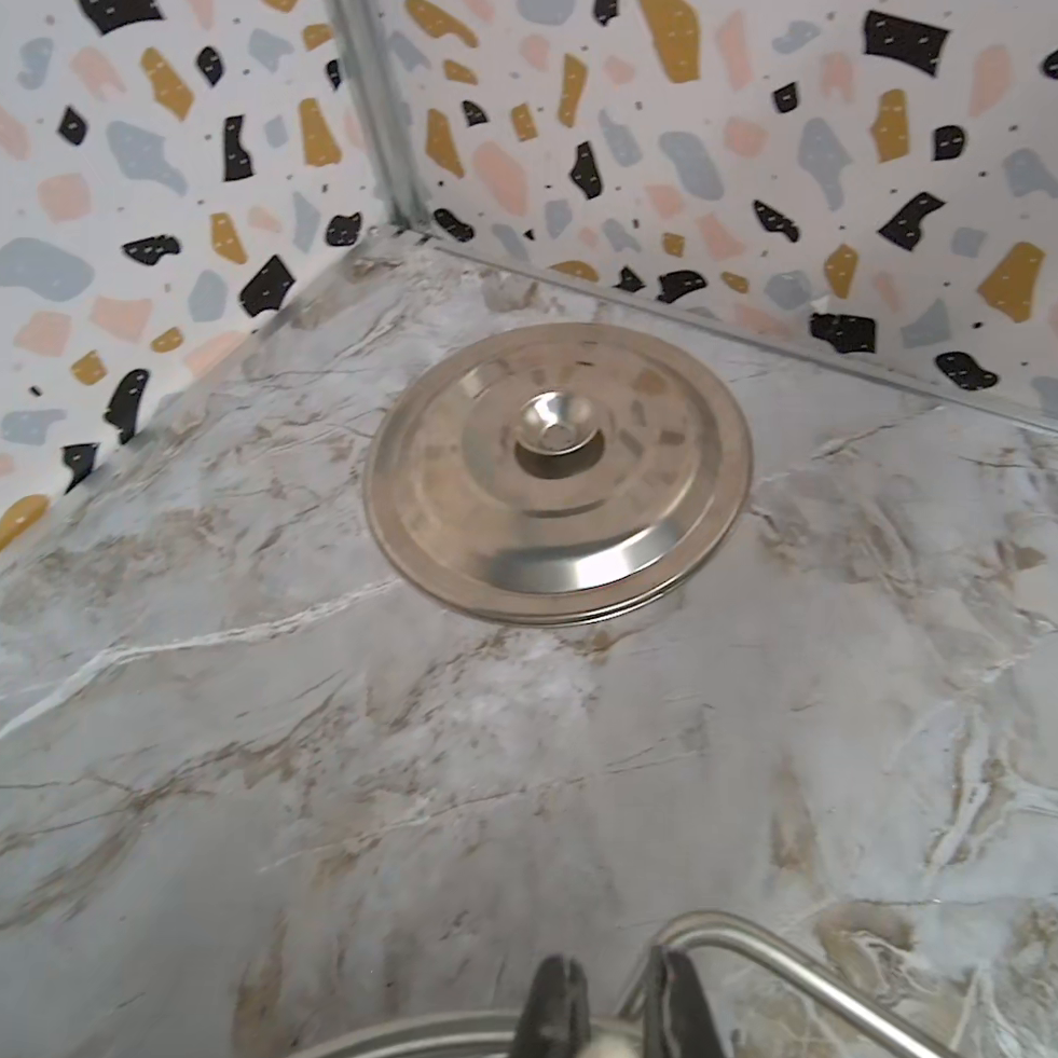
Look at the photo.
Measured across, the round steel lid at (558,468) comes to 25.7 centimeters.
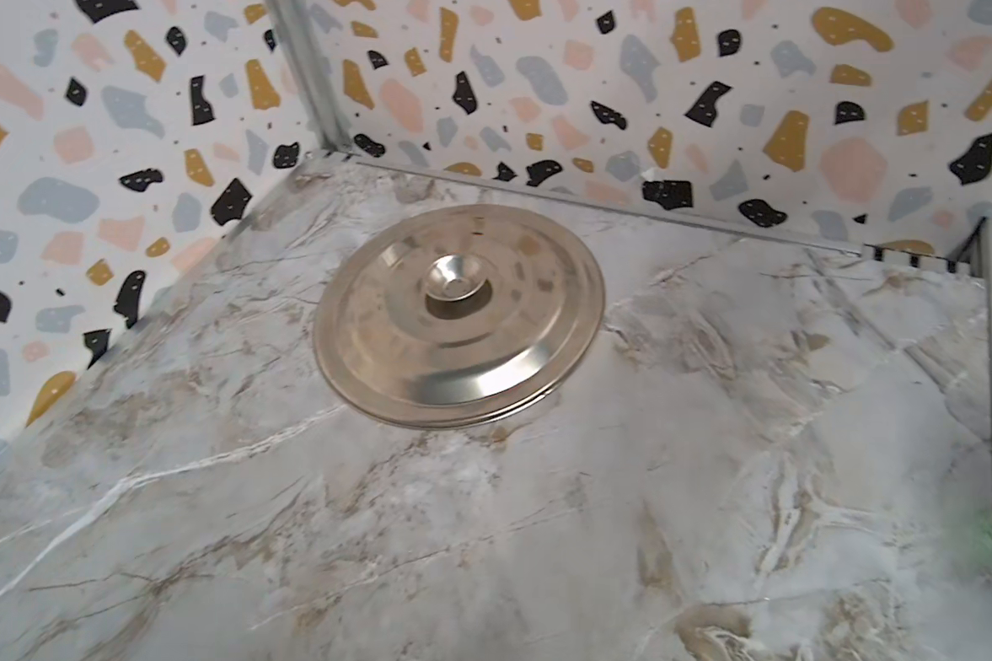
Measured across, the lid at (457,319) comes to 25.6 centimeters.
